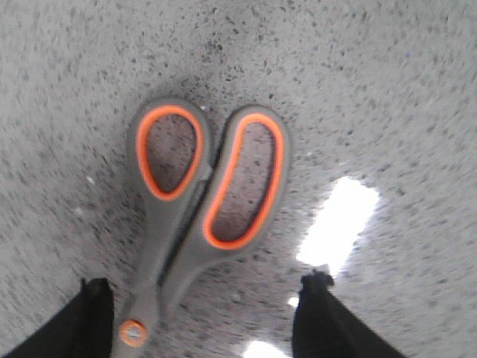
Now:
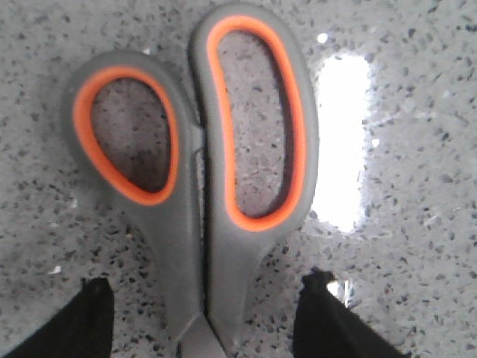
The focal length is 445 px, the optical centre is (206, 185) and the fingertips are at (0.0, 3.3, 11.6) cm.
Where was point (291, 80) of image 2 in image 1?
[279, 168]
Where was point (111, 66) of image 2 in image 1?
[177, 106]
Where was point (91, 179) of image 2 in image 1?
[129, 166]
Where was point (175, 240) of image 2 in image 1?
[162, 228]
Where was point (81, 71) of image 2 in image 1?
[158, 99]
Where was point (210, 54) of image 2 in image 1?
[238, 129]
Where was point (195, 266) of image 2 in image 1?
[167, 251]
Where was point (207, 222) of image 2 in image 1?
[187, 228]
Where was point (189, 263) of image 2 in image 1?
[164, 247]
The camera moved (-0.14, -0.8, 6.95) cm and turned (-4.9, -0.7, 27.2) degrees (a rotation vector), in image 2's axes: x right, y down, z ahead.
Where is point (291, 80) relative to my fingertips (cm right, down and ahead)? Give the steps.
Same point in image 1: (279, 168)
Lens distortion: small
With the camera's turn undone = (279, 168) rotated by (4.9, 0.7, -27.2) degrees = (260, 98)
Disparity in x = 260 - 291 = -31 px
Pixels from centre = 260 - 206 = 54 px
Depth = (focal length * move right - pixels from centre * move ahead) / disparity = (445 * (-0.14) - 54 * 6.95) / (-31) = (-62.3 - 375.3) / (-31) = -437.6 / (-31) = 14.1 cm
Right of the camera = (x - centre x) * depth / focal length = (291 - 206) * 14.1 / 445 = 2.7 cm
Down from the camera = (y - centre y) * depth / focal length = (80 - 185) * 14.1 / 445 = -3.3 cm
From the fingertips = (right, down, depth) - fingertips = (2.7, -3.3, 14.1) - (0.0, 3.3, 11.6) = (2.7, -6.6, 2.5) cm
Between the fingers? no
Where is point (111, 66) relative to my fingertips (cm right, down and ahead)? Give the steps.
Same point in image 1: (177, 106)
Lens distortion: small
With the camera's turn undone = (177, 106) rotated by (4.9, 0.7, -27.2) degrees = (139, 89)
Disparity in x = 139 - 111 = 28 px
Pixels from centre = 139 - 206 = -67 px
Depth = (focal length * move right - pixels from centre * move ahead) / disparity = (445 * (-0.14) - (-67) * 6.95) / 28 = (-62.3 - (-465.65)) / 28 = 403.35 / 28 = 14.4 cm
Right of the camera = (x - centre x) * depth / focal length = (111 - 206) * 14.4 / 445 = -3.1 cm
Down from the camera = (y - centre y) * depth / focal length = (66 - 185) * 14.4 / 445 = -3.9 cm
From the fingertips = (right, down, depth) - fingertips = (-3.1, -3.9, 14.4) - (0.0, 3.3, 11.6) = (-3.1, -7.2, 2.8) cm
Between the fingers? no
